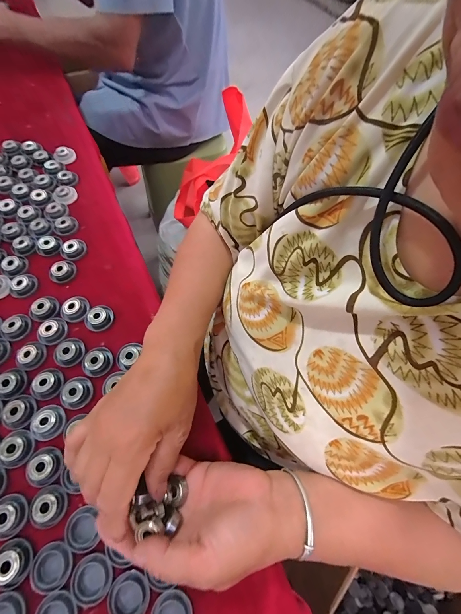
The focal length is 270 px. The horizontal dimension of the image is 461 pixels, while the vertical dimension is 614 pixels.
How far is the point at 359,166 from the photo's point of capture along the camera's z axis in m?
0.170

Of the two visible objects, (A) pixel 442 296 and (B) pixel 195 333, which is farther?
(B) pixel 195 333

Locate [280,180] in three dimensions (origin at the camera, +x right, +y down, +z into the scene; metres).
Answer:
(0.040, -0.103, 0.219)

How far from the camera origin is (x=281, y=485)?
0.724 feet

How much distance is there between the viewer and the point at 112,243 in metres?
0.398

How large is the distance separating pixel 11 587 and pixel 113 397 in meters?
0.191

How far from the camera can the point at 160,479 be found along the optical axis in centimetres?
21.2

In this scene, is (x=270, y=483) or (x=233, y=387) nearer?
(x=270, y=483)

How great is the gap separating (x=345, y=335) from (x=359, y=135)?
131 millimetres

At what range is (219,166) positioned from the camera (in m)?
0.541

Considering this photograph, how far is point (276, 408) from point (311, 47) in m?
0.288

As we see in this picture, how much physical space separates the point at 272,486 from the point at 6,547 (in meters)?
0.240

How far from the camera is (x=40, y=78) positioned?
0.567m

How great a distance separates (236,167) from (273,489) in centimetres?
28.2

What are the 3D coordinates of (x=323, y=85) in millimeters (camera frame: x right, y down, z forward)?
(61, -144, 175)

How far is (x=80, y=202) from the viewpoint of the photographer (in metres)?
0.424

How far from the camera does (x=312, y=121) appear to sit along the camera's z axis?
18.2 centimetres

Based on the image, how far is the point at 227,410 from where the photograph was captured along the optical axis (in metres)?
0.385

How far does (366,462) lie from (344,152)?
0.742 ft

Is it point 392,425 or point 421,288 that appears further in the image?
point 392,425

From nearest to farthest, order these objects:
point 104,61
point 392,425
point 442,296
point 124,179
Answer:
point 442,296 → point 392,425 → point 104,61 → point 124,179

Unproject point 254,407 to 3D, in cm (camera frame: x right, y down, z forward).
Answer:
(2.7, 11.5, 30.8)

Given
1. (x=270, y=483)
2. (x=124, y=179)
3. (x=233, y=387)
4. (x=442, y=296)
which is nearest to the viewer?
(x=442, y=296)
